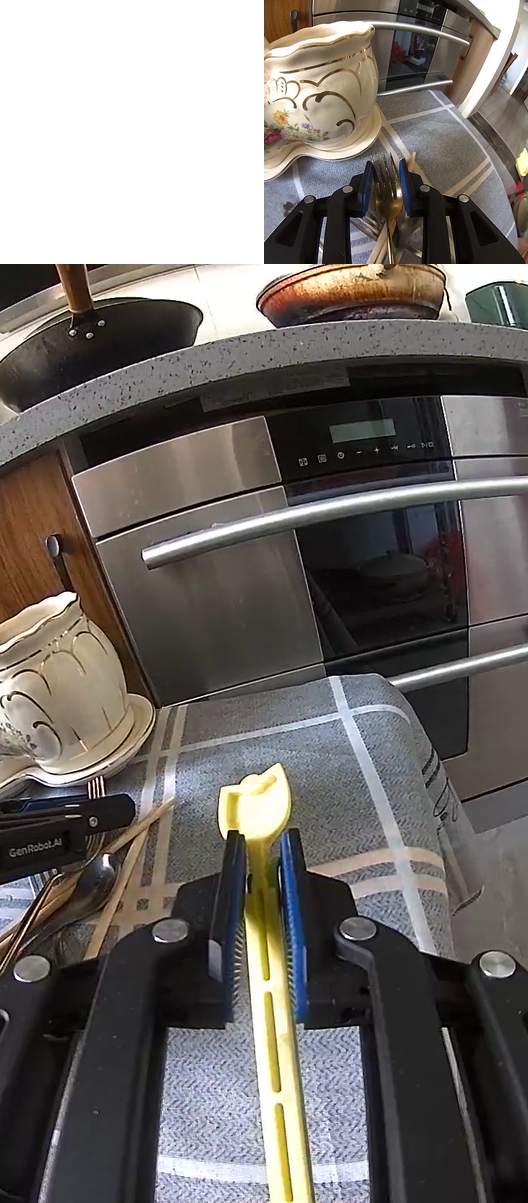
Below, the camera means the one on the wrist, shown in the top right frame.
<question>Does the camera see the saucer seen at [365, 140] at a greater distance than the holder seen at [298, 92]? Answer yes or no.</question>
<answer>yes</answer>
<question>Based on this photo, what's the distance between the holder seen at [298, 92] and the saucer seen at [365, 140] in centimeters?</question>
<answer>7.9cm</answer>
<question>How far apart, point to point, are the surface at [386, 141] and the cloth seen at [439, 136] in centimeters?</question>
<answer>7.4cm</answer>
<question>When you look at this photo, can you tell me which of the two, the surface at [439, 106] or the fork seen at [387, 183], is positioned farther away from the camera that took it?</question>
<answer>the surface at [439, 106]</answer>
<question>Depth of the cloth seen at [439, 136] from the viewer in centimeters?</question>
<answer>17.2cm</answer>
